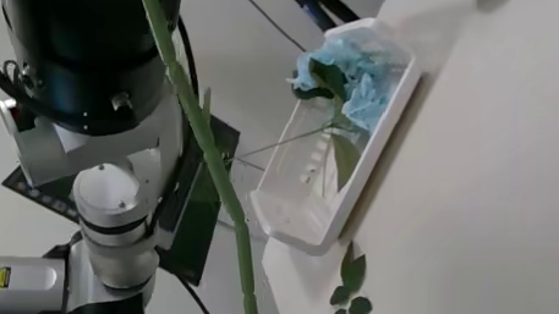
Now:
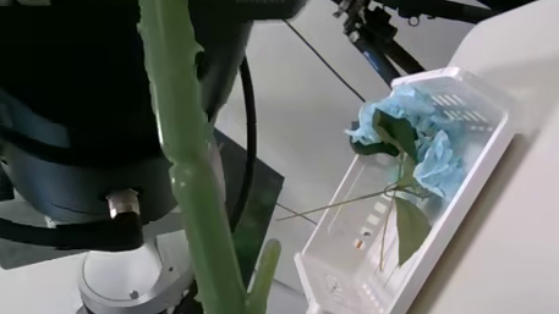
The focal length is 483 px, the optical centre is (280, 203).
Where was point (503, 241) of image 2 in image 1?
[412, 159]
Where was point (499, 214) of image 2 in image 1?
[411, 139]
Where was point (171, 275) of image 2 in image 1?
[148, 186]
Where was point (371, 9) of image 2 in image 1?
out of view
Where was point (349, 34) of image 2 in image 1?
out of view
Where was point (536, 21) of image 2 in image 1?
out of view
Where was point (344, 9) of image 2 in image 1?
out of view
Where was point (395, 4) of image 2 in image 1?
out of view
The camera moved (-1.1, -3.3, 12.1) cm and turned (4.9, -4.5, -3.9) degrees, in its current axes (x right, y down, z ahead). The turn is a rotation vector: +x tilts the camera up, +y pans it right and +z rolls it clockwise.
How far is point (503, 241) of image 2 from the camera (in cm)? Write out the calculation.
Same point in image 1: (412, 159)
Lens distortion: small
Without the rotation = (412, 159) rotated by (-4.9, 4.5, 3.9) degrees = (455, 210)
Disparity in x = 455 - 503 = -48 px
Pixels from centre = 455 - 280 = 175 px
Depth = (focal length * move right - pixels from centre * move ahead) / disparity = (483 * (-1.1) - 175 * 12.1) / (-48) = (-531.3 - 2117.5) / (-48) = -2648.8 / (-48) = 55.2 cm
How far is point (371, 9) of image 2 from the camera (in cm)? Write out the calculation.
Same point in image 1: out of view, so can't triangulate
Depth ≈ 116.5 cm
